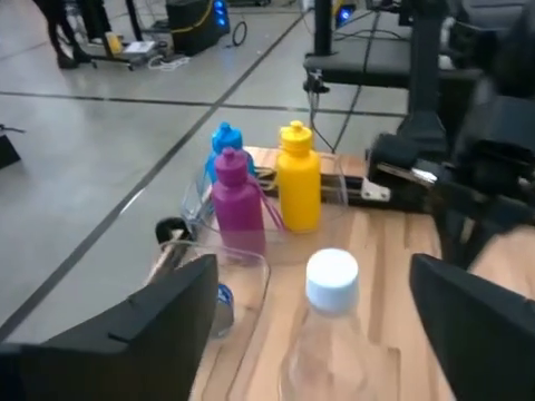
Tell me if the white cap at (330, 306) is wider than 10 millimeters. yes
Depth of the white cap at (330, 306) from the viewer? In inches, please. Maybe 8.1 inches.
